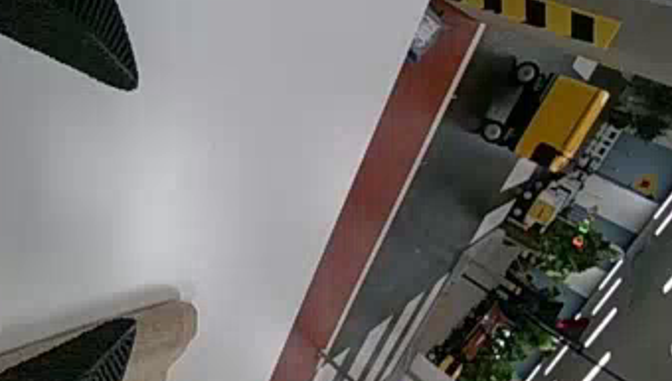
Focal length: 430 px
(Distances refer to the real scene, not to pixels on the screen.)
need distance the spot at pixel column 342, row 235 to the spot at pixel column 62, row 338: about 8.1 feet
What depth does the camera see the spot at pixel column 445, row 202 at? about 13.5 feet
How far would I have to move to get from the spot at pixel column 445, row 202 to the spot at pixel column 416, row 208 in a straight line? about 2.3 feet
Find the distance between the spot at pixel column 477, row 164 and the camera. about 14.2 feet
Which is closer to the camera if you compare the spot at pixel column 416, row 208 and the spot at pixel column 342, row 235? the spot at pixel column 342, row 235
